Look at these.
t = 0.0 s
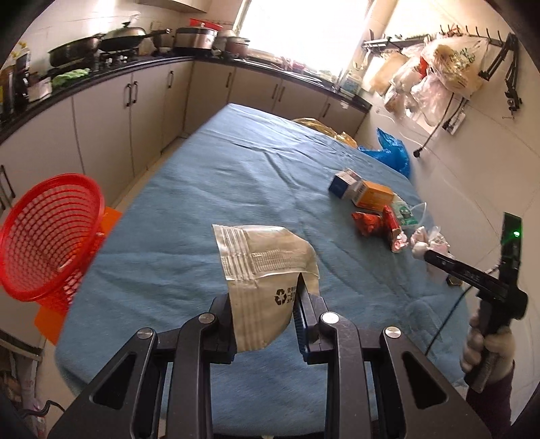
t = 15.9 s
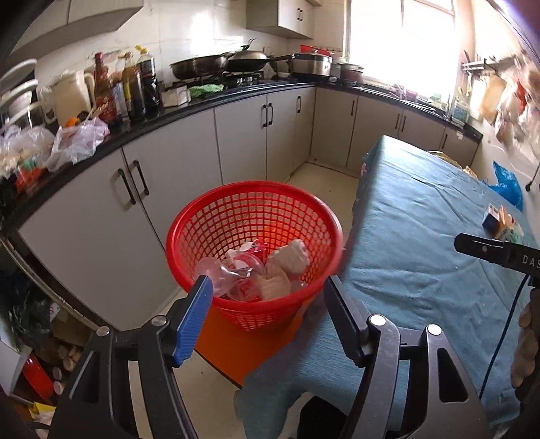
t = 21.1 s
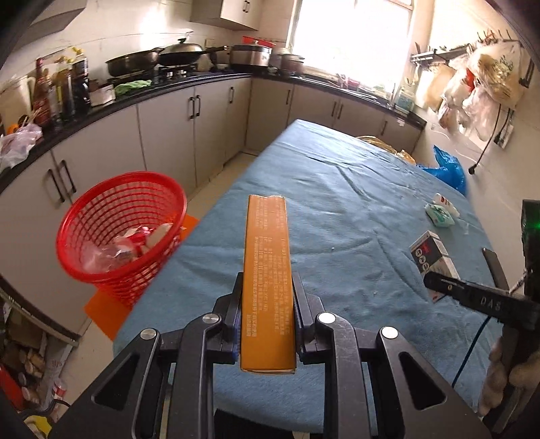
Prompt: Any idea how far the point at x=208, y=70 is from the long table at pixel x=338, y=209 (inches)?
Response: 66.4 in.

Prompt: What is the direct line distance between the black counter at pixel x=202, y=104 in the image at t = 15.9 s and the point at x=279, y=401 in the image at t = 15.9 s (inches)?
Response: 31.5 in.

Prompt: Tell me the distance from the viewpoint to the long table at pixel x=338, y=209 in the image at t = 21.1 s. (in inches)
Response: 11.9 in.

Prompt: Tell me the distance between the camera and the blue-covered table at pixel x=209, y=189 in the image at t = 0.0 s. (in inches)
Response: 10.9 in.

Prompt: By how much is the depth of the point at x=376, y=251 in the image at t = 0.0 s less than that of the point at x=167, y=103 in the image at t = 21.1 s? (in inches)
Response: 17.4 in.

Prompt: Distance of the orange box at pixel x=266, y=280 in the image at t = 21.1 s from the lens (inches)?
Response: 3.8 in.

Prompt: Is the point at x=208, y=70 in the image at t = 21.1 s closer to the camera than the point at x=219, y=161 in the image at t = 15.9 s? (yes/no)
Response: No.

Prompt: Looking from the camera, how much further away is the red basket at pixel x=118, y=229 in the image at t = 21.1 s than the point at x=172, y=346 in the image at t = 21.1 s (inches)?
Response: 9.6 in.

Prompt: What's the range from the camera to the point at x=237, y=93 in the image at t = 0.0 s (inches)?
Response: 53.9 in.

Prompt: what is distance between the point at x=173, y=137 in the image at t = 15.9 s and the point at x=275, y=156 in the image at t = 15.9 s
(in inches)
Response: 30.9 in.

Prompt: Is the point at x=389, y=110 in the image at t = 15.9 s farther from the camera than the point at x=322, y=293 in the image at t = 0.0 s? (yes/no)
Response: Yes.

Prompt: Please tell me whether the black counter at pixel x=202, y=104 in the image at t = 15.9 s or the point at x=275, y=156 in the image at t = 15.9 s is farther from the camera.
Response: The point at x=275, y=156 in the image at t = 15.9 s.

